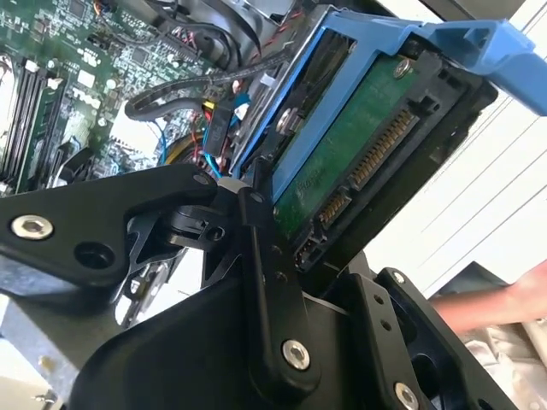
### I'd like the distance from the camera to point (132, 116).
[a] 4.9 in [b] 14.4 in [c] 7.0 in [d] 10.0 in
c

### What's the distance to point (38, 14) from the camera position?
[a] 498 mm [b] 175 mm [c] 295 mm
c

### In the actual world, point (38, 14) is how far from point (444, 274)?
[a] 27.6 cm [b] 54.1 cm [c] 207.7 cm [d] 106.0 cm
b

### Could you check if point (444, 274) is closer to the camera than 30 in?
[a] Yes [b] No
a

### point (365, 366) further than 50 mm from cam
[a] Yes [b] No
a

